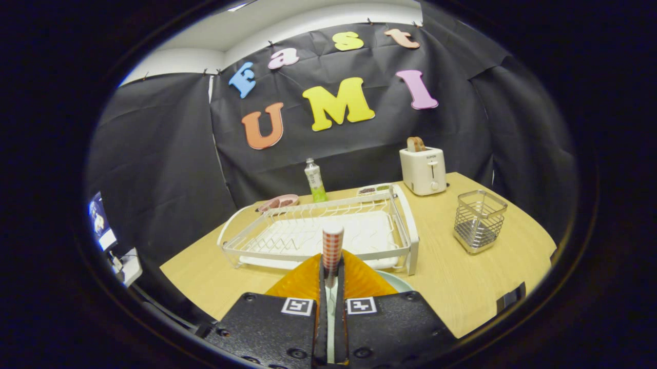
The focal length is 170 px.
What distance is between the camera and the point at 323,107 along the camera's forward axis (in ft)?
2.547

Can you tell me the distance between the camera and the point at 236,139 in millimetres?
913

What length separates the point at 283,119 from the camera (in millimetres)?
831

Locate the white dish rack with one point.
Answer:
(318,232)

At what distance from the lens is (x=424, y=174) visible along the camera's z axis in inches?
19.36

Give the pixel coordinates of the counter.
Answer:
(451, 287)

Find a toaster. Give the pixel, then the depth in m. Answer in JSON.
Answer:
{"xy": [424, 170], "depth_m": 0.487}

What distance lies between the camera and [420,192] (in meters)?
0.527

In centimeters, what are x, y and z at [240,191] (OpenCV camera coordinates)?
(-63.9, 2.6, 101.2)

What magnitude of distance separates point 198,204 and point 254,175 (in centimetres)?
43.9

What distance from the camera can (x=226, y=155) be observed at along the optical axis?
93.5 centimetres

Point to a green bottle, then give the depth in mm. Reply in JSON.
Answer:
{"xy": [315, 180], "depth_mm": 646}

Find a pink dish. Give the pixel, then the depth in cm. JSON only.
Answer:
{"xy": [278, 202], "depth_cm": 78.4}

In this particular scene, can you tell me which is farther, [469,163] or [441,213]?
[469,163]

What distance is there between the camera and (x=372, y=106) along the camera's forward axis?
734 millimetres

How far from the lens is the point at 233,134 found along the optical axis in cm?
90.4

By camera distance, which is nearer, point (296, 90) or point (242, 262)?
point (242, 262)

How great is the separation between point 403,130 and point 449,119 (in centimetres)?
30.6

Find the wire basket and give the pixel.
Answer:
[478,220]

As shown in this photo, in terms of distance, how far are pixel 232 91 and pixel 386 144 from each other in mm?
1141

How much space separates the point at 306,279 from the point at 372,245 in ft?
0.887

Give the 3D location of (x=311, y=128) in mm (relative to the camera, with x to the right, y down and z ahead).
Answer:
(-117, -364, 823)
